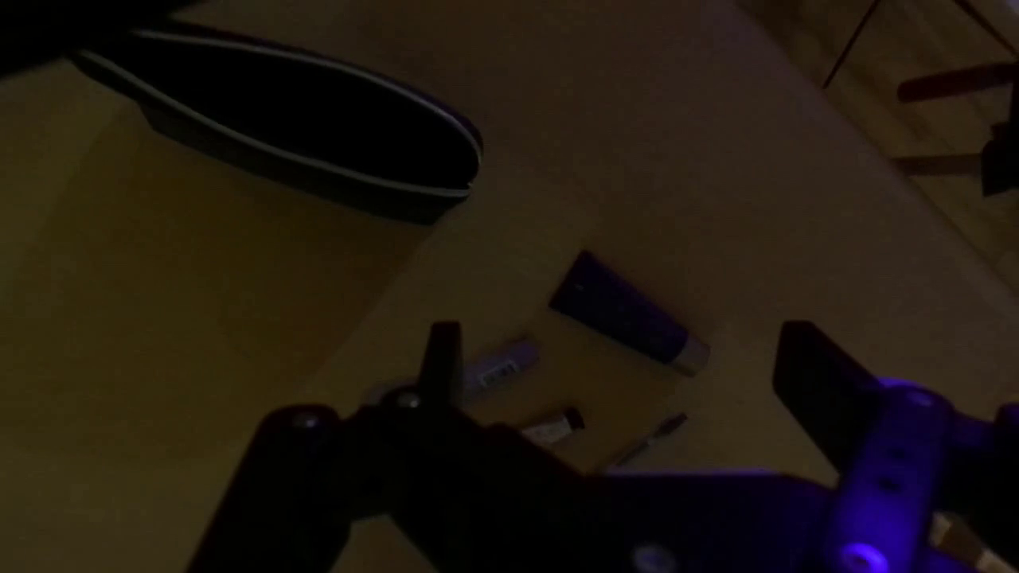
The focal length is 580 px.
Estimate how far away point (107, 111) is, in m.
0.353
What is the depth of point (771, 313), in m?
0.444
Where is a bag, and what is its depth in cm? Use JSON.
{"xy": [279, 163], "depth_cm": 26.8}
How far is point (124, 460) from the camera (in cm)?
40.2
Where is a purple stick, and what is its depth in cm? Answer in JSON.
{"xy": [500, 370], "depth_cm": 41.1}
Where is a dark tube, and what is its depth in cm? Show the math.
Position in the image: (618, 307)
Opposite edges: (564, 277), (705, 363)
Size in pixels = √((705 − 564)² + (363 − 277)²) = 165 px
Actual size ≈ 12.3 cm
Distance from the camera = focal length × actual size / size in pixels = 580 × 12.3 / 165 = 43.2 cm
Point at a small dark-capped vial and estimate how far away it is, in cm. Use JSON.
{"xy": [553, 428], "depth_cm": 43.1}
